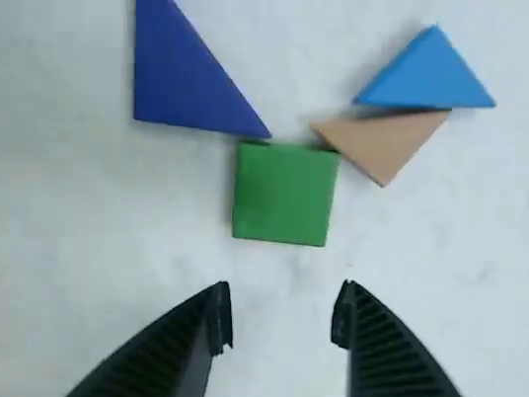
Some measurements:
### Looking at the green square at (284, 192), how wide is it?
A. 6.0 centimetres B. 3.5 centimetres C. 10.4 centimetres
B.

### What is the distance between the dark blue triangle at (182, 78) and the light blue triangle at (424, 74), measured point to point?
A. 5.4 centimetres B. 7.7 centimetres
B.

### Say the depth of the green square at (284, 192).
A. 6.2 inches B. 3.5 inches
A.

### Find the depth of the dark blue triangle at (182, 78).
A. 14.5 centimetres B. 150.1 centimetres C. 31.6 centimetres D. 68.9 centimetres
A.

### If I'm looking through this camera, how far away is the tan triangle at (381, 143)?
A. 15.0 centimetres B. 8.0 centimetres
A.

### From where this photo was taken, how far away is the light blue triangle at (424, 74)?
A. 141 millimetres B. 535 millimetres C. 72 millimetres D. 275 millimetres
A.

